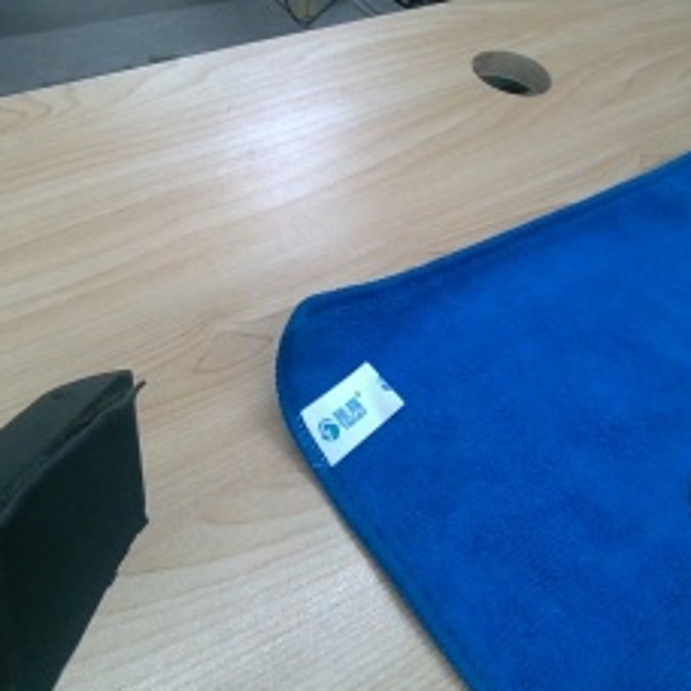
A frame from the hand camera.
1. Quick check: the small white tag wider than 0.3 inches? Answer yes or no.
Yes
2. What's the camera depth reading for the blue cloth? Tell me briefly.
It's 10.3 inches away.
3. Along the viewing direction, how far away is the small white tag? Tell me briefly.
Depth: 9.0 inches.
